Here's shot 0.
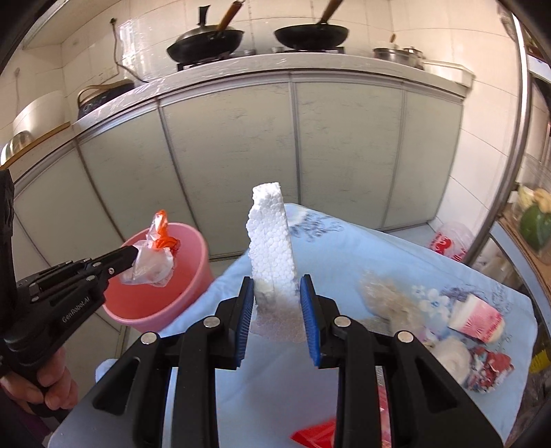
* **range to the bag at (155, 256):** 163 millimetres
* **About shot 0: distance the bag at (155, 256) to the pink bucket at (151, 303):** 340 millimetres
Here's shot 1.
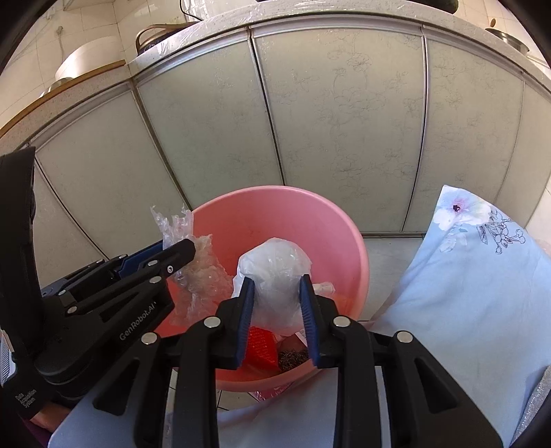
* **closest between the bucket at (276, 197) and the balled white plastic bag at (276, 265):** The balled white plastic bag
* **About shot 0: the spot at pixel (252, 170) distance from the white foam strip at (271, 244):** 578 millimetres
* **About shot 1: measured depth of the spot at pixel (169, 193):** 654 millimetres
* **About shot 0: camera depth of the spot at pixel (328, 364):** 63 millimetres
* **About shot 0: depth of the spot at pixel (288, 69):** 473 millimetres
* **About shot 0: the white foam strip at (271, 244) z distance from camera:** 131 millimetres
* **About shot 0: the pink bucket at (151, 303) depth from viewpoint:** 407 millimetres
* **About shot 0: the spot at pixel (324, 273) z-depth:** 283 millimetres
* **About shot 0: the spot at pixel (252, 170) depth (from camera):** 668 millimetres
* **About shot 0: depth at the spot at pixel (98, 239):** 602 millimetres
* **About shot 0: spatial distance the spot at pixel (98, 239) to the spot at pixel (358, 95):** 1050 millimetres
